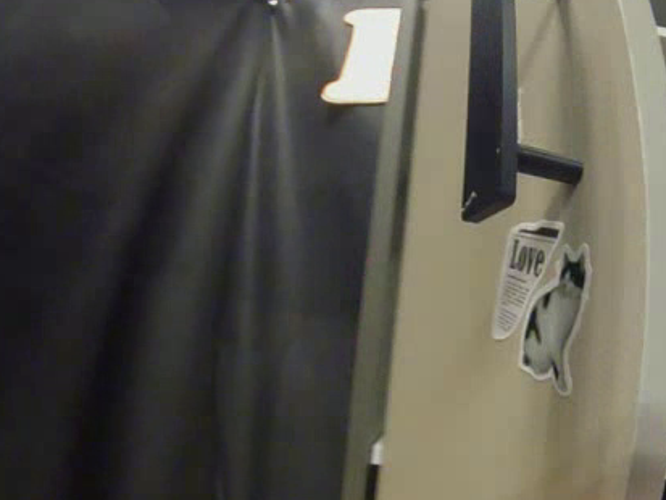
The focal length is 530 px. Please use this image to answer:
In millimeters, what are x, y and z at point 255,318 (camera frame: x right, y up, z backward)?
(-167, -163, -1079)

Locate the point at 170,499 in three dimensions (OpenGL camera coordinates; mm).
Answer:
(-317, -509, -817)

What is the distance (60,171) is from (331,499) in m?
0.866

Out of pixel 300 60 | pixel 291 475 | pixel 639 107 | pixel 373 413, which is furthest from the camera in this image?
pixel 300 60

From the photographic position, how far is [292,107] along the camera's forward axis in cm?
116.7

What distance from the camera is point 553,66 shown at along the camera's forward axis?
187 mm

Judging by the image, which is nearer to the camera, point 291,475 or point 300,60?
point 291,475

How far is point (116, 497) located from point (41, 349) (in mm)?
317

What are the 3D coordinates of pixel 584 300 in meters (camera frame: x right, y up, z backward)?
(0.078, -0.017, -0.145)

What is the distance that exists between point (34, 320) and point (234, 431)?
2.007 ft

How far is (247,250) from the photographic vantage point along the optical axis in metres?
1.104

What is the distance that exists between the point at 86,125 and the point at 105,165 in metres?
0.079

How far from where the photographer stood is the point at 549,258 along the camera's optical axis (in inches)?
6.81

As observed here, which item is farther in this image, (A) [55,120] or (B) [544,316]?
(A) [55,120]

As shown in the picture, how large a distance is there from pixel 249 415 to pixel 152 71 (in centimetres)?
78.6

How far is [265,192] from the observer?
3.719ft

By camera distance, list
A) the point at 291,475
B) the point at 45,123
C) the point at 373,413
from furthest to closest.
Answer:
the point at 291,475, the point at 45,123, the point at 373,413

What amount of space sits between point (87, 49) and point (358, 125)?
2.112 ft

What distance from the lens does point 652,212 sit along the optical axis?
120mm

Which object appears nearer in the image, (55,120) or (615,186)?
(615,186)

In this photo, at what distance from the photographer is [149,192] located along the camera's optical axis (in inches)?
32.02

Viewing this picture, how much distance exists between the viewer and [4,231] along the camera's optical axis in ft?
1.650

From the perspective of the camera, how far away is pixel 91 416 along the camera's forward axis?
0.647 meters
